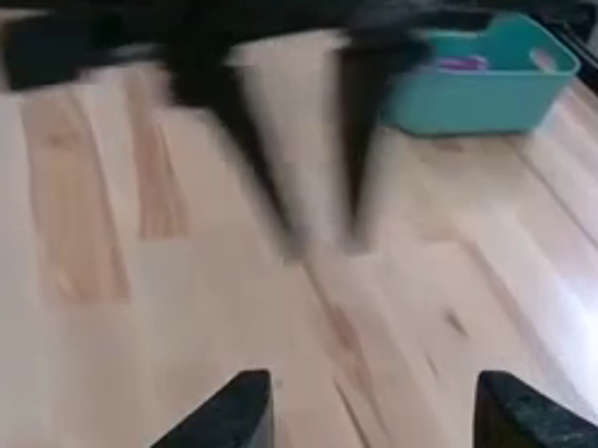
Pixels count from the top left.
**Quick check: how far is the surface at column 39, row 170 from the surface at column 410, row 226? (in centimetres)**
22.8 cm

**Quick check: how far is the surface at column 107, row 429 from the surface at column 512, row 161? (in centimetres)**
37.7 cm

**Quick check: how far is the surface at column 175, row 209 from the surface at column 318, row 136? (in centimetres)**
14.0 cm

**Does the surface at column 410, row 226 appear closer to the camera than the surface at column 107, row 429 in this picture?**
No

